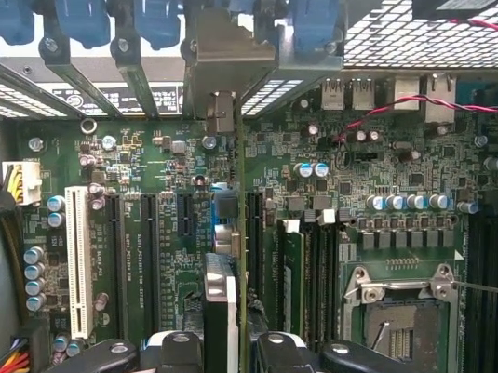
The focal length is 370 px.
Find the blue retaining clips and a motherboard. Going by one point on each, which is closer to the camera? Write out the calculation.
Blue retaining clips: pixel (158, 7), depth ≈ 9.2 cm
Motherboard: pixel (158, 155), depth ≈ 21.6 cm
Depths: 9.2 < 21.6
Answer: blue retaining clips
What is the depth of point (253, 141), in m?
0.22
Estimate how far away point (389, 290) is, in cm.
22.7
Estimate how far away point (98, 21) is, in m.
0.10
